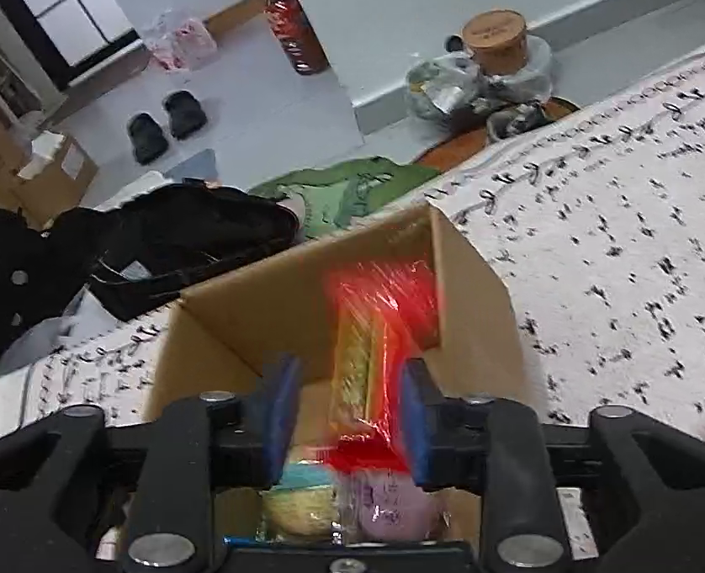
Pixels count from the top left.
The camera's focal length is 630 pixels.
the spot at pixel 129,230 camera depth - 1102 mm
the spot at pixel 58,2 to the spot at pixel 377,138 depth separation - 1262 mm
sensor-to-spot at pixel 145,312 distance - 1048 mm
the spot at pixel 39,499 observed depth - 66 mm
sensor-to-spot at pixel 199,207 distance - 1158 mm
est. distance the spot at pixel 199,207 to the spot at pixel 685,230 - 980 mm
